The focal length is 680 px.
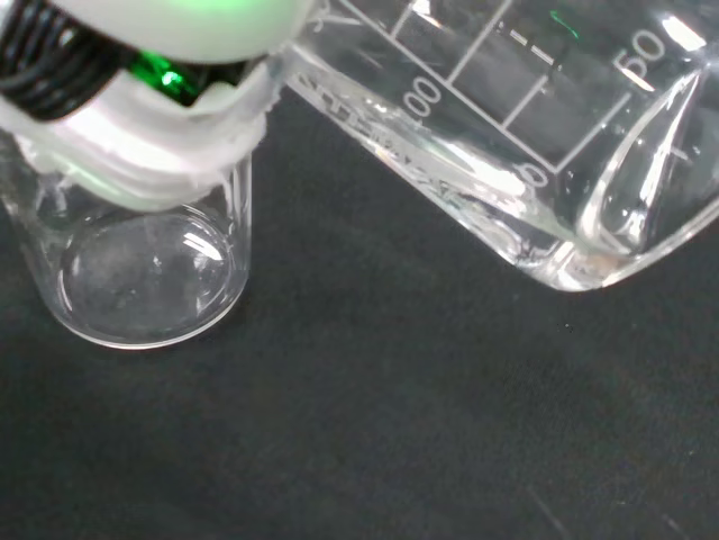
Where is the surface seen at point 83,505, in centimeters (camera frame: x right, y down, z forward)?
(-7.1, 6.0, 17.6)

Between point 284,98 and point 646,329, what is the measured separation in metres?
0.17

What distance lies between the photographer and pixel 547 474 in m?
0.20

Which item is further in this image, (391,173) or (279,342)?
(391,173)

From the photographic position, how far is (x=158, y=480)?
0.600 ft

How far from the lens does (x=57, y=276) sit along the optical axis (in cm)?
19.5

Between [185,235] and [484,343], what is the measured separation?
0.330 ft

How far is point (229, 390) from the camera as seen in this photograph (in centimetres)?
20.1

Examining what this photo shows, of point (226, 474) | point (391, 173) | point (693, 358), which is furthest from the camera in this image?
point (391, 173)

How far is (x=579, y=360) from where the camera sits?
0.738 ft

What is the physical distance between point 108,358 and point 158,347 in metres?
0.01

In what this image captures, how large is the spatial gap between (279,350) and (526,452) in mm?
80

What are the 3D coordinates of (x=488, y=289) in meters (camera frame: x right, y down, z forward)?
(0.043, 0.006, 0.238)

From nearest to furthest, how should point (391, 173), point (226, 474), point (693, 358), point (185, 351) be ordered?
point (226, 474) < point (185, 351) < point (693, 358) < point (391, 173)

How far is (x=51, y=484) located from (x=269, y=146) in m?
0.14

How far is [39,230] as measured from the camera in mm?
175

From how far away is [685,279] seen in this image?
253 millimetres

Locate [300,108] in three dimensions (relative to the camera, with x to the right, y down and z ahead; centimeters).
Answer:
(-2.5, -6.7, 28.1)

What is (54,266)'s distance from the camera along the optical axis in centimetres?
19.1

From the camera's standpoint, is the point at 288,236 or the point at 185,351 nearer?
the point at 185,351

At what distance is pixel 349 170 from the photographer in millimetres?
263

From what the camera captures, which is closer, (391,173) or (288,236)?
(288,236)

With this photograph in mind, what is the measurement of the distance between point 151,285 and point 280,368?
0.05m
